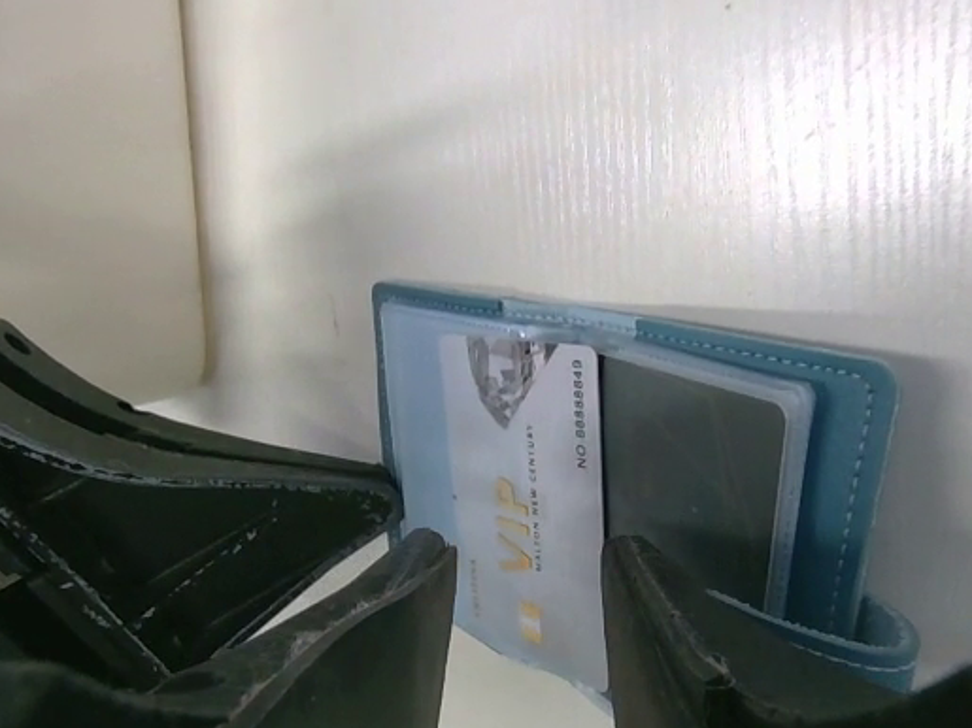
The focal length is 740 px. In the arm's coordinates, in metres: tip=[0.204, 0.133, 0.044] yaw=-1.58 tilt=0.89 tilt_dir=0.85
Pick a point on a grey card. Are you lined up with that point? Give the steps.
Grey card: pixel (525, 472)
Going straight down, the gripper lands at: (594, 508)
Offset right in the image ≈ -0.022 m
Offset up in the image ≈ 0.003 m
Image right, in the arm's axes = (cos(yaw), sin(yaw)) = (cos(-1.58), sin(-1.58)) = (-0.009, -1.000)
Image up, in the arm's axes = (-sin(yaw), cos(yaw)) = (1.000, -0.009)
Move = offset right · image right + offset up · image up = -0.022 · (-0.009, -1.000) + 0.003 · (1.000, -0.009) = (0.003, 0.022) m
Target = tip + move = (0.204, 0.133) + (0.003, 0.022) = (0.207, 0.155) m
Distance to move = √(0.003² + 0.022²) = 0.022 m
Lined up (within 0.02 m)? 0.022 ≥ 0.02, so no
